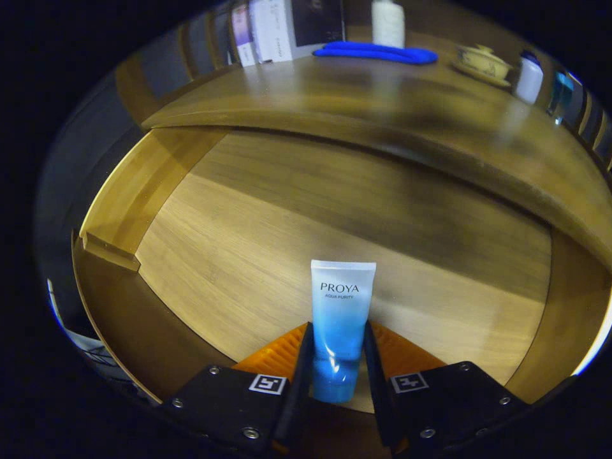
Prompt: Tell me whether the spot at pixel <508, 281> is closer to the camera than the spot at pixel <213, 162>.
Response: Yes

Prompt: Tell me whether the wooden drawer near <331, 241> is closer to the camera than the white-to-blue tube near <340, 324>.
Response: No

Prompt: Tell me whether the spot at pixel <303, 378> is closer to the camera than the spot at pixel <295, 215>.
Response: Yes

Prompt: Tell me whether the spot at pixel <224, 202> is closer to the camera than the spot at pixel <326, 222>.
Response: No

Prompt: Is the spot at pixel <419, 375> less than 4 cm from the camera?
Response: No

